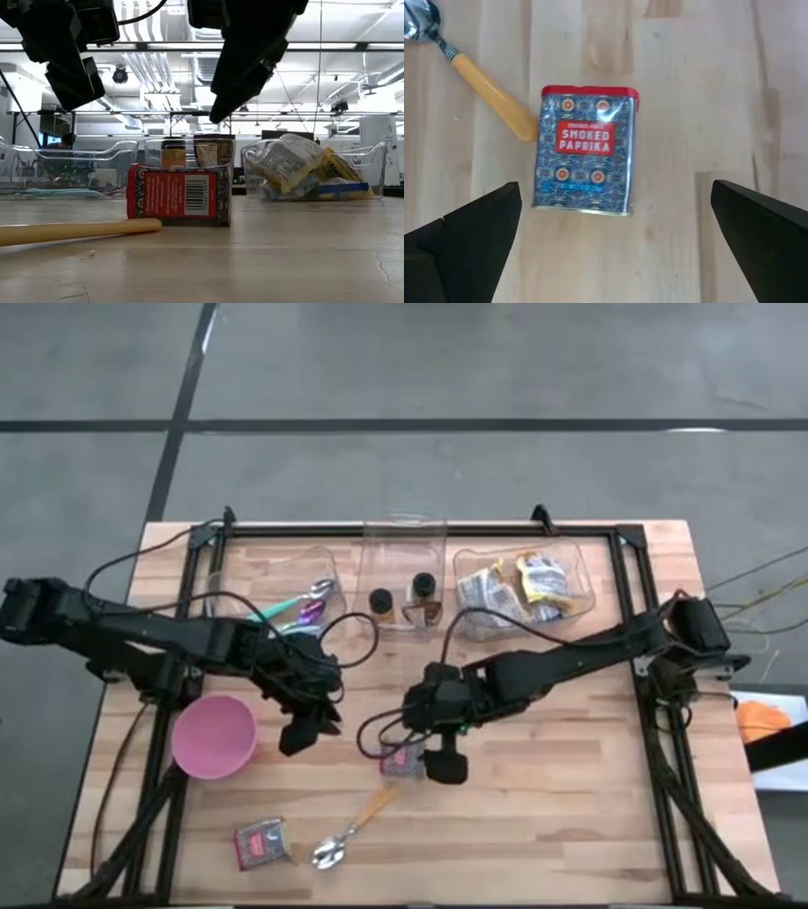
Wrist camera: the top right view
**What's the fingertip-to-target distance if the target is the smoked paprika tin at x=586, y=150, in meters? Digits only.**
0.068

